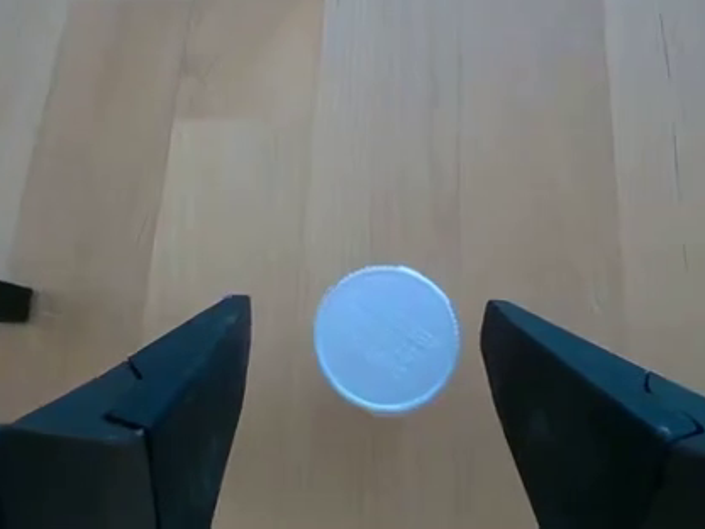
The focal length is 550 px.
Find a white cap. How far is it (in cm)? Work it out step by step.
Position in the image: (387, 333)
Endpoints: (388, 267), (388, 412)
Span in the image = 412 - 267 = 145 px
Actual span ~ 2.6 cm
Distance = focal length * actual span / span in the image = 550 * 2.6 / 145 = 9.9 cm
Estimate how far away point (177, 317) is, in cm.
16.7
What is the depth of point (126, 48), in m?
0.196
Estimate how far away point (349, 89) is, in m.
0.183
